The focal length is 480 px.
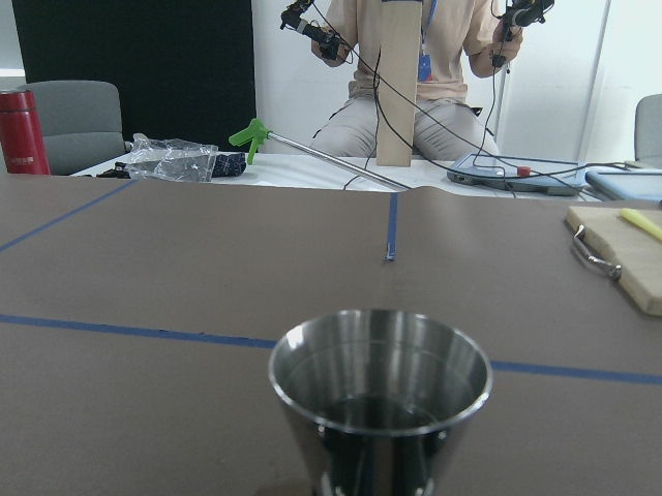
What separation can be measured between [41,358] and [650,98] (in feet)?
7.47

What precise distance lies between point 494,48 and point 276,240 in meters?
1.07

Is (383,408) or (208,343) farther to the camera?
(208,343)

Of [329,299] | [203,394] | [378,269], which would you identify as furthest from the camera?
[378,269]

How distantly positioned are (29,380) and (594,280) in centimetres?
46.4

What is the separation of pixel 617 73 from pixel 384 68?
172.2 cm

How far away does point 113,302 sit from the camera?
1.323ft

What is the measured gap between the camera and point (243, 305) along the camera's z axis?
400 millimetres

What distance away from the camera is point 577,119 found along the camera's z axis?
7.934ft

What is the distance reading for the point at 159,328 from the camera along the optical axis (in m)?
0.37

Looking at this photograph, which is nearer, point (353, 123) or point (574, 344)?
point (574, 344)

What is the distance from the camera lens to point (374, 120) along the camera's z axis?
1525 millimetres

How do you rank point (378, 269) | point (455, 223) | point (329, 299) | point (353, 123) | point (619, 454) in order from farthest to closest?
point (353, 123)
point (455, 223)
point (378, 269)
point (329, 299)
point (619, 454)

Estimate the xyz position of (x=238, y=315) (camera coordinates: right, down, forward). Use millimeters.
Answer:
(-75, 52, 386)

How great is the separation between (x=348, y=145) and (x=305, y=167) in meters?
0.25

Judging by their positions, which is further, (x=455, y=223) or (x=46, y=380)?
(x=455, y=223)

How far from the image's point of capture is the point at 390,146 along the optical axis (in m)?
1.26

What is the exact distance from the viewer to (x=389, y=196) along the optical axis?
0.69 meters

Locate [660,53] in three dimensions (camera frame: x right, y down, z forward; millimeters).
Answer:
(1559, -938, 2263)

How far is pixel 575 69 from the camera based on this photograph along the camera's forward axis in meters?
2.33

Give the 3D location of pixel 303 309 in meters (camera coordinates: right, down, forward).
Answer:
(-0.023, 0.048, 0.395)

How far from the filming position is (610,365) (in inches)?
13.01

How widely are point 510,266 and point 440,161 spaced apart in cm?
92.5
